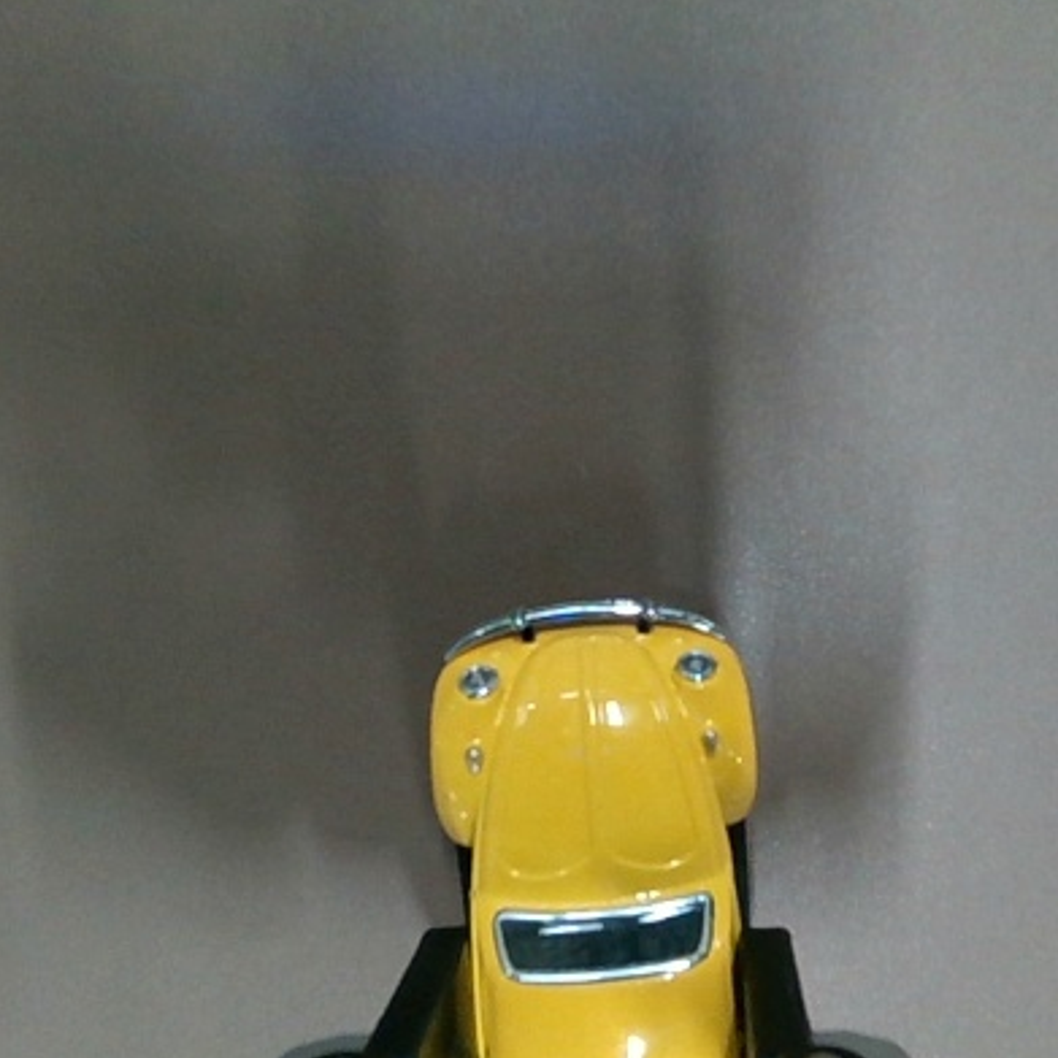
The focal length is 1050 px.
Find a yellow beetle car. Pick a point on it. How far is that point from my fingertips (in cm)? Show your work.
Where the fingertips would meet: pixel (608, 978), depth ≈ 16.4 cm
Yellow beetle car: pixel (591, 721), depth ≈ 13.6 cm
Forward = object depth - fingertip depth = 13.6 - 16.4 = -2.8 cm
Right of the fingertips ≈ 0.0 cm
Down from the fingertips ≈ -4.4 cm
Straight-line distance = √(forward² + right² + down²) = √((-2.8)² + 0.0² + (-4.4)²) = 5.2 cm
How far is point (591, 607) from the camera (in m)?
0.151
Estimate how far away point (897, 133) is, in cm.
14.7
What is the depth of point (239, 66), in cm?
13.9
